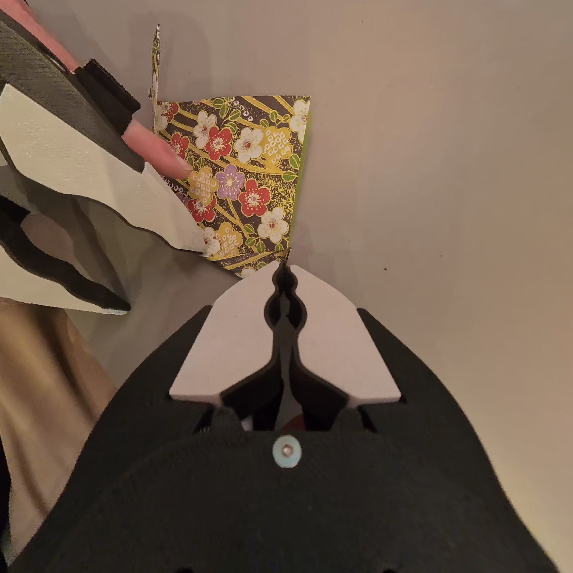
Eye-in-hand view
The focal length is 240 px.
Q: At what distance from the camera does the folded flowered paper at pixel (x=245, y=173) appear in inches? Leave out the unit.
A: 6
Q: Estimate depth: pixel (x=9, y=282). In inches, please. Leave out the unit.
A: 4
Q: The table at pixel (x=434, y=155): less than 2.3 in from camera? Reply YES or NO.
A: NO
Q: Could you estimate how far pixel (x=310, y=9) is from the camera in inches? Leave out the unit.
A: 6
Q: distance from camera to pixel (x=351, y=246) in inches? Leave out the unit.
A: 6
